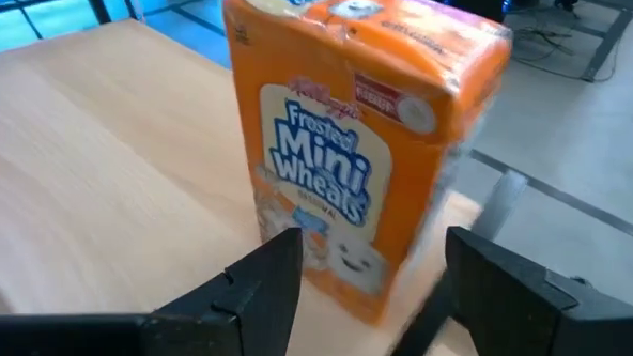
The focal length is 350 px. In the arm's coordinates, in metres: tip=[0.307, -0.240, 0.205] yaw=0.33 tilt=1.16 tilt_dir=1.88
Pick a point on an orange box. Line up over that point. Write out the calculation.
Orange box: at (368, 66)
Going straight down, the gripper lands at: (366, 309)
Offset right in the image ≈ -0.007 m
Offset up in the image ≈ 0.014 m
Image right, in the arm's axes = (cos(yaw), sin(yaw)) = (cos(0.33), sin(0.33)) = (0.946, 0.324)
Image up, in the arm's axes = (-sin(yaw), cos(yaw)) = (-0.324, 0.946)
Move = offset right × image right + offset up × image up = -0.007 × (0.946, 0.324) + 0.014 × (-0.324, 0.946) = (-0.011, 0.011) m
Target = tip + move = (0.307, -0.240) + (-0.011, 0.011) = (0.296, -0.229) m
Length of the move = √((-0.011)² + 0.011²) = 0.016 m
Already lined up (within 0.02 m)? 0.016 < 0.02, so yes
